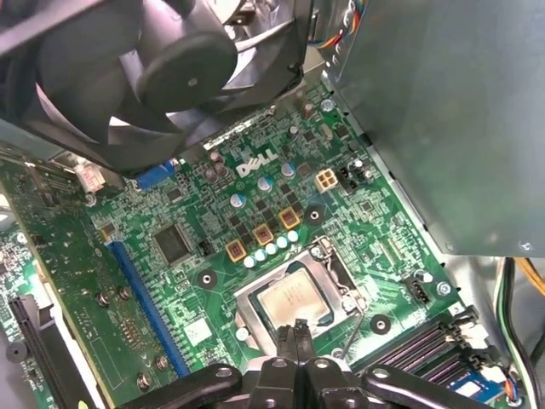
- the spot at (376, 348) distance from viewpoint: 0.20 metres
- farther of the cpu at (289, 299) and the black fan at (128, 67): The cpu
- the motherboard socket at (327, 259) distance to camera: 0.20 metres
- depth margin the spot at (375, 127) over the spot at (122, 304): 0.03 metres
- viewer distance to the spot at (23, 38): 0.07 metres
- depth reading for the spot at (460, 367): 0.19 metres
